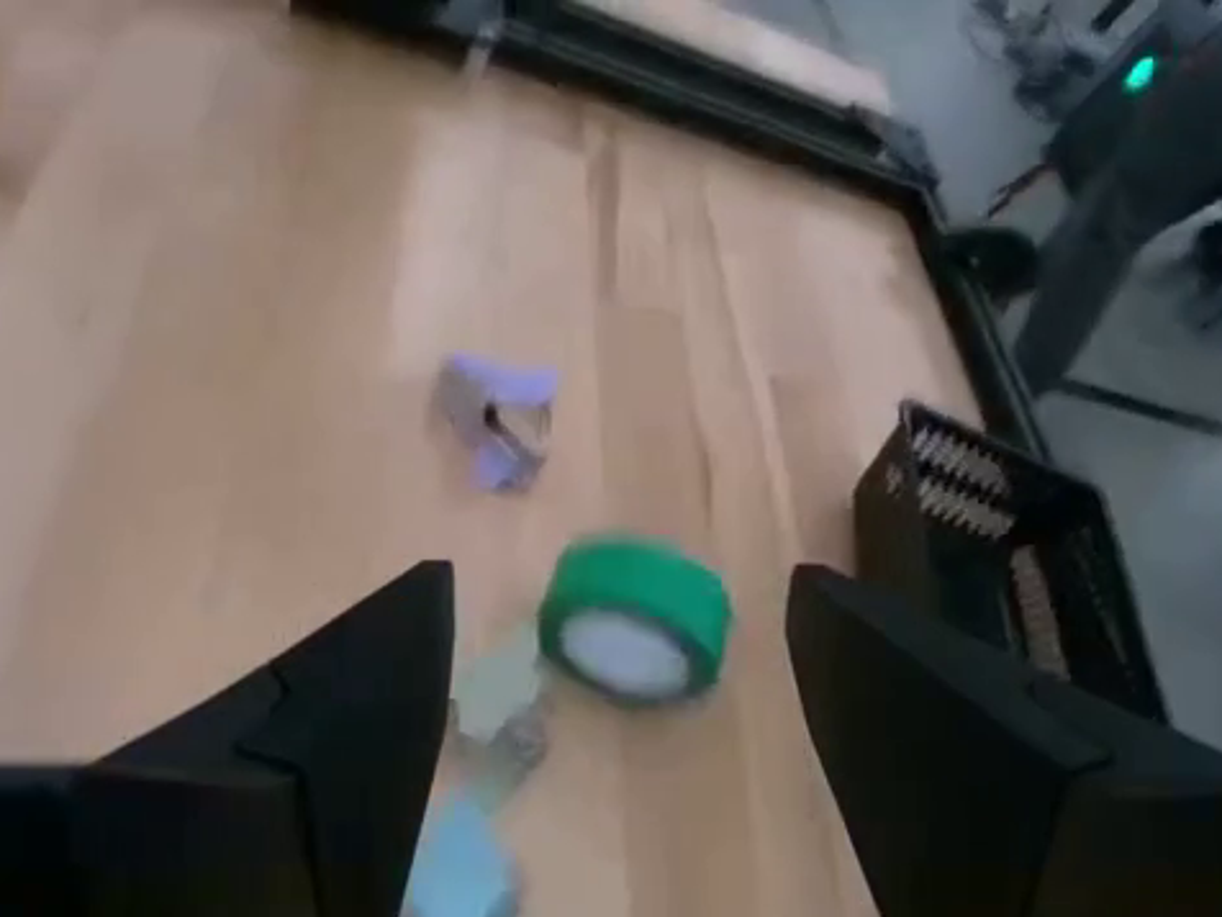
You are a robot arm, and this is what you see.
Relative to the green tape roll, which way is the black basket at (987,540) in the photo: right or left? Right.
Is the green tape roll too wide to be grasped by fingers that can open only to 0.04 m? Yes.
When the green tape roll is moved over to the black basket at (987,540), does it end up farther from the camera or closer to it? Farther.
